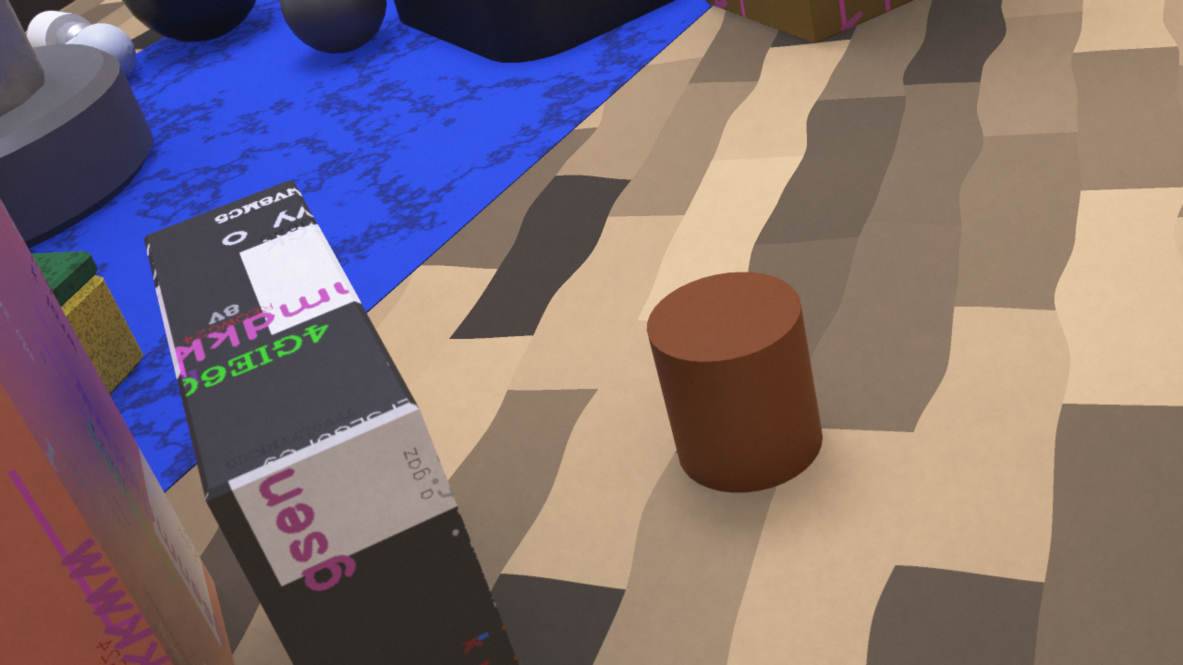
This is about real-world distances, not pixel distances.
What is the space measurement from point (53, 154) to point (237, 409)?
0.276m

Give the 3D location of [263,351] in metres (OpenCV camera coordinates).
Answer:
(-0.042, 0.002, 0.160)

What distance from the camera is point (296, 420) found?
0.145 meters

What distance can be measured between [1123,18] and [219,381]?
0.957 ft

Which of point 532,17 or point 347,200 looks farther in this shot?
point 532,17

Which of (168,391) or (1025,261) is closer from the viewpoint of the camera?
(1025,261)

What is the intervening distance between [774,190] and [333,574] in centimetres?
19.5

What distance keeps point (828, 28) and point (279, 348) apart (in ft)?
0.880

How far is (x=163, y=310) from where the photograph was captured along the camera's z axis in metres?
0.177

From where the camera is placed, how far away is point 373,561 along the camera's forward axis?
15.0 cm

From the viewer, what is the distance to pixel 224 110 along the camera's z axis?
45.9 cm

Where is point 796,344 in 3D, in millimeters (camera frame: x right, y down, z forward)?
(35, 2, 215)

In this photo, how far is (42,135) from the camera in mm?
384

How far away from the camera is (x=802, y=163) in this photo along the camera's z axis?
1.062 feet

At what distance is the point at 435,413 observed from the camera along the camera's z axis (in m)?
0.269

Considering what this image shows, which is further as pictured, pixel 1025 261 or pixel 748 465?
pixel 1025 261

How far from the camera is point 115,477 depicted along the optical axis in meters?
0.185
